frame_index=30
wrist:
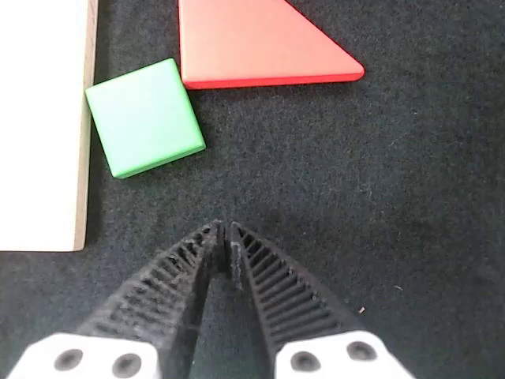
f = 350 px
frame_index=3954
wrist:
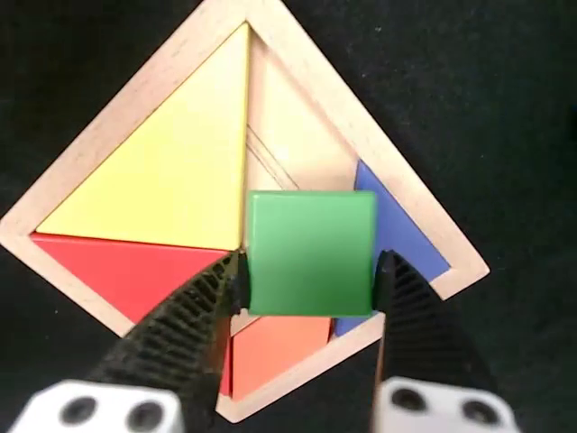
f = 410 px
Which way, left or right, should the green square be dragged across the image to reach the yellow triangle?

Left.

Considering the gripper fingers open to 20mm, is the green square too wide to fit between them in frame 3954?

Yes.

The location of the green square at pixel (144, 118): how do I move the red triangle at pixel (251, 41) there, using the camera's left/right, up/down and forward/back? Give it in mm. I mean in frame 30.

43mm to the left, 33mm down and 5mm back.

